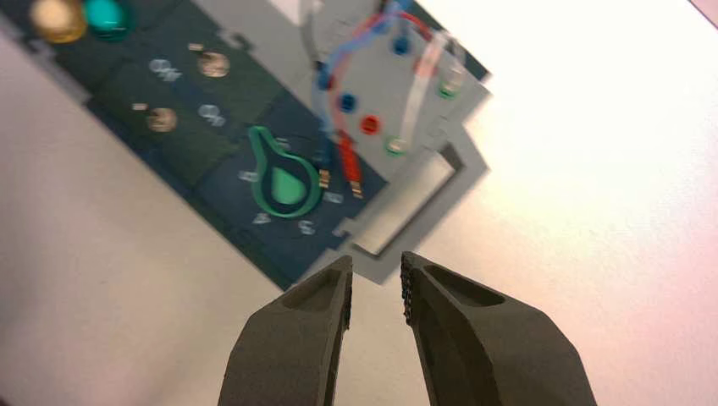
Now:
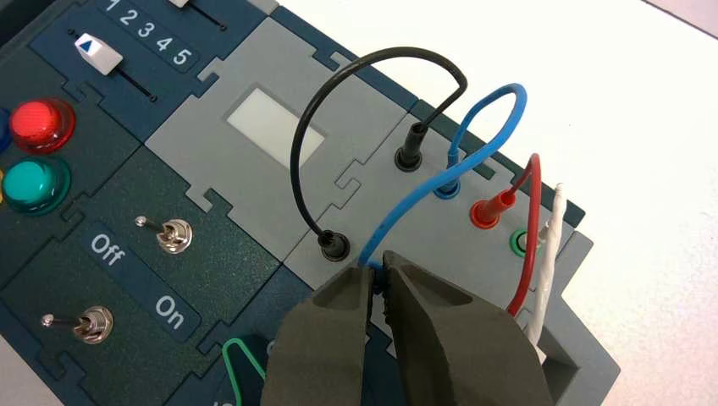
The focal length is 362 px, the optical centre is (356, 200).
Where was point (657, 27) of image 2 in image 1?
out of view
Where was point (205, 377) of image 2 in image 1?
[235, 156]
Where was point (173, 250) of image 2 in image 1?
[210, 74]
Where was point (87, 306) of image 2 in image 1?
[155, 107]
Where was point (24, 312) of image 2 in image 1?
[113, 107]
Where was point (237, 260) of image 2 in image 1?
[256, 85]
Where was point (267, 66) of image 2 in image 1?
out of view
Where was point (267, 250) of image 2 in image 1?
[276, 80]
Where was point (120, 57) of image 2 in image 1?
out of view
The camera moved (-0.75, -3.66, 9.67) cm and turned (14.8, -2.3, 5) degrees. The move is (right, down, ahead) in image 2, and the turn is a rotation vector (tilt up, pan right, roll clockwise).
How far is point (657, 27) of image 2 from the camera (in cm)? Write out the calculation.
Same point in image 1: out of view, so can't triangulate
Estimated depth ≈ 20.6 cm
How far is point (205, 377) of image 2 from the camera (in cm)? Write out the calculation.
Same point in image 1: (235, 156)
Lens distortion: small
Without the rotation = (235, 156) rotated by (-14.8, 2.3, -5) degrees = (251, 260)
Shift in y = 260 - 377 = -117 px
Pixels from centre = 260 - 200 = 60 px
Depth = (focal length × move down - pixels from centre × move ahead) / shift = (362 × (-3.66) - 60 × 9.67) / (-117) = (-1324.92 - 580.2) / (-117) = -1905.12 / (-117) = 16.3 cm
